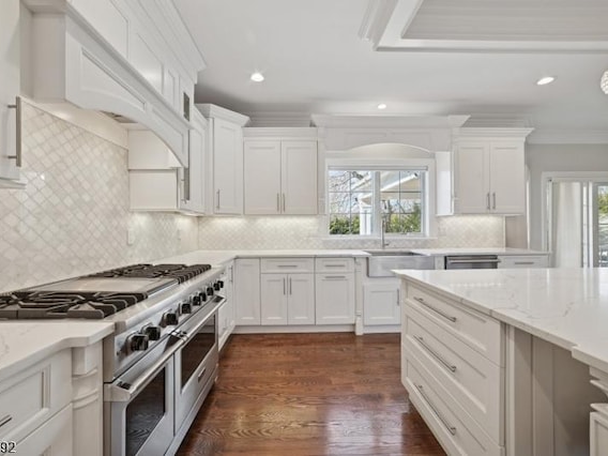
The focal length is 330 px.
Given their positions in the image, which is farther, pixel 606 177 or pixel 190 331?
pixel 606 177

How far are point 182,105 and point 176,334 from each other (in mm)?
1969

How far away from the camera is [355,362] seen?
292 centimetres

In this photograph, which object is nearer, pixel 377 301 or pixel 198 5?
pixel 198 5

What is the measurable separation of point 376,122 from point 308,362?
110 inches

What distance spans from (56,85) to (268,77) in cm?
245

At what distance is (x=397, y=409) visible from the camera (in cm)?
216

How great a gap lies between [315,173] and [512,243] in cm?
290

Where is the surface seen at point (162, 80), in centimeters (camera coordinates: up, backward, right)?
(103, -228, -100)

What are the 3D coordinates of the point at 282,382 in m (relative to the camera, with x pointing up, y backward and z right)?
(-1.19, -2.51, -0.17)

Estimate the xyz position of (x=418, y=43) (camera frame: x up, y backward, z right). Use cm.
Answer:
(146, -259, 90)

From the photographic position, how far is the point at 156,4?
6.74 feet

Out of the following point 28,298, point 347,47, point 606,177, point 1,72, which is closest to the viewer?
point 1,72

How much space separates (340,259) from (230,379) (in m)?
1.72

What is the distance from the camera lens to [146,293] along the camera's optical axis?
4.61ft

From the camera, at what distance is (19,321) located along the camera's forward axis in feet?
3.47

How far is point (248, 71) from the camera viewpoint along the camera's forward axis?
124 inches

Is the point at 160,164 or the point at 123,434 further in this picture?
the point at 160,164

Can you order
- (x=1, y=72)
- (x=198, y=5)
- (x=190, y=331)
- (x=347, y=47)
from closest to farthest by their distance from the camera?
(x=1, y=72)
(x=190, y=331)
(x=198, y=5)
(x=347, y=47)

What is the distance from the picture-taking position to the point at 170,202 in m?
2.48

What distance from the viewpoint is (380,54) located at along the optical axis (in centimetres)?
283

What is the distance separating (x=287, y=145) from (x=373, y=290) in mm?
2007

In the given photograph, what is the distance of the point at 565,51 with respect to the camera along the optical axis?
2.71 m
